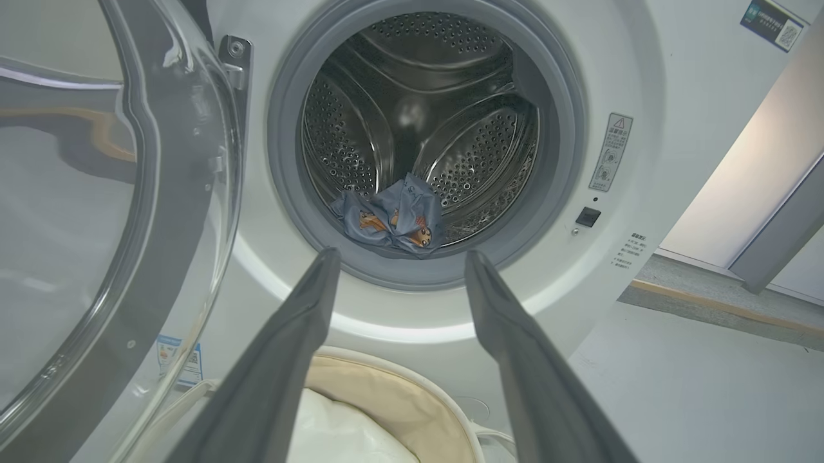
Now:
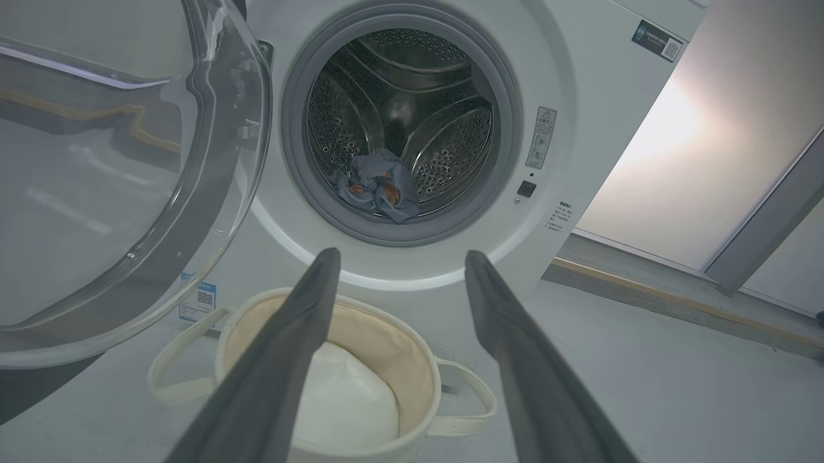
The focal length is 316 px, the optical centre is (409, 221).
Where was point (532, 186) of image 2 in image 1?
[595, 214]
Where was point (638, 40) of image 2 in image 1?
[749, 23]
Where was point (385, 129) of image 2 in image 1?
[394, 136]
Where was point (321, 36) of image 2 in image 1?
[315, 27]
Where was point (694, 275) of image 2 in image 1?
[719, 273]
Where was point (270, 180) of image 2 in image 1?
[257, 219]
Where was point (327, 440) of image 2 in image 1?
out of view
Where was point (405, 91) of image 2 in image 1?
[416, 92]
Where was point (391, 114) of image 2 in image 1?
[401, 119]
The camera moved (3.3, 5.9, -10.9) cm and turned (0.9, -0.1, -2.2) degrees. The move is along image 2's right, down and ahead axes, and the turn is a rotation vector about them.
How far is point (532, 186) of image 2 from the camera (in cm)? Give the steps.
In image 1: (595, 214)
Lens distortion: small
With the camera's turn undone = (595, 214) rotated by (-0.9, 0.1, 2.2) degrees = (596, 226)
Disparity in x = 596 - 532 = 64 px
Pixels from centre = 596 - 409 = 187 px
Depth = (focal length * move right - pixels from centre * move ahead) / disparity = (316 * 3.3 - 187 * (-10.9)) / 64 = (1042.8 - (-2038.3)) / 64 = 3081.1 / 64 = 48.1 cm
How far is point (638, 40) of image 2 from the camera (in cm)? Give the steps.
In image 1: (749, 23)
Lens distortion: too large to triangulate
Estimated depth: about 37.3 cm
